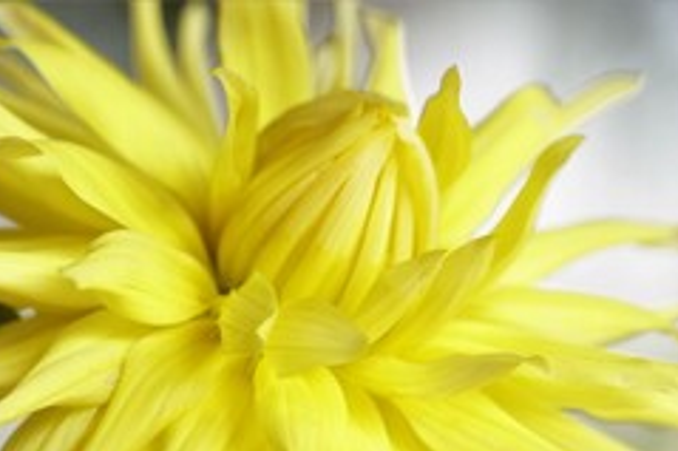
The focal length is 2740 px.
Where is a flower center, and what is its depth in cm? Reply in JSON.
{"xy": [330, 199], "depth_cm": 36.4}
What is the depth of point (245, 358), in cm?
36.0
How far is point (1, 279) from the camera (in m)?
0.353
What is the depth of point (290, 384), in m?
0.353
